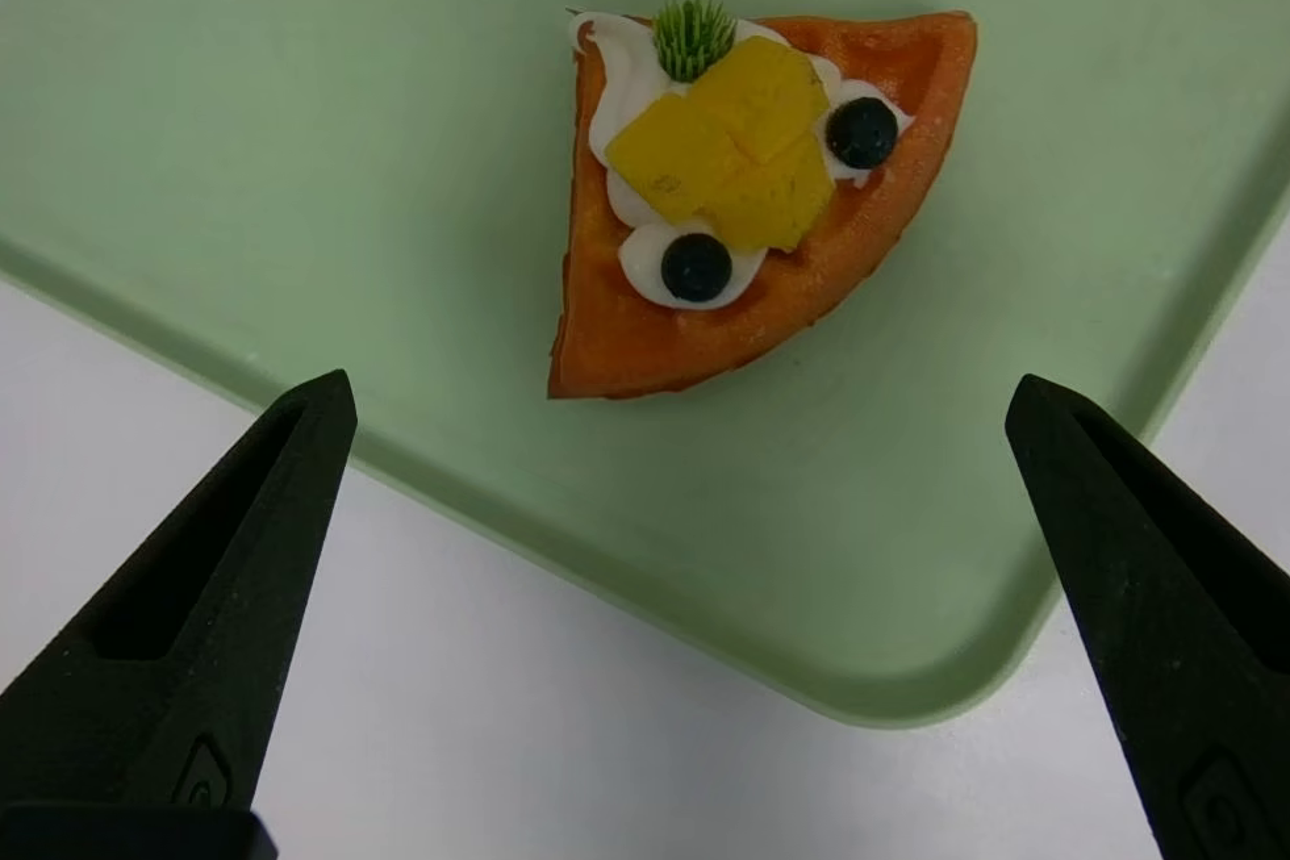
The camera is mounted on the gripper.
Is the toy waffle dessert skinnier than 0.1 metres? Yes or no?
Answer:
Yes.
Which horizontal direction in the frame leads the green tray at pixel column 237, row 147 to the toy waffle dessert?
Answer:
right
In terms of distance from the camera, is the green tray at pixel column 237, row 147 closer or farther than the toy waffle dessert?
Answer:
farther
